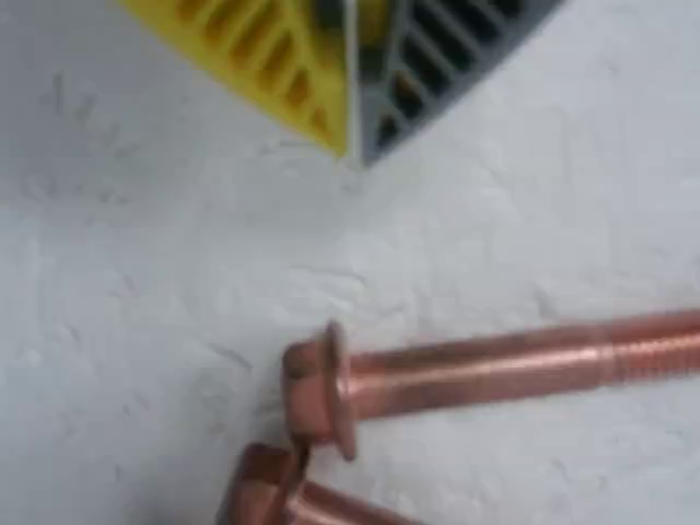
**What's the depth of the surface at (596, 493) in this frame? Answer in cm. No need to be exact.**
14

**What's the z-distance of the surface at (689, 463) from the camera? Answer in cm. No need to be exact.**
14

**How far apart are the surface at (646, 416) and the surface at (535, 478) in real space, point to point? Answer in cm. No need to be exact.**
4

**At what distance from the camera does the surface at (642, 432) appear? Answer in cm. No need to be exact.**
15

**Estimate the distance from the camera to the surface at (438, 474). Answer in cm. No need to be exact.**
15

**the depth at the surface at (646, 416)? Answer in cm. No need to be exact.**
15

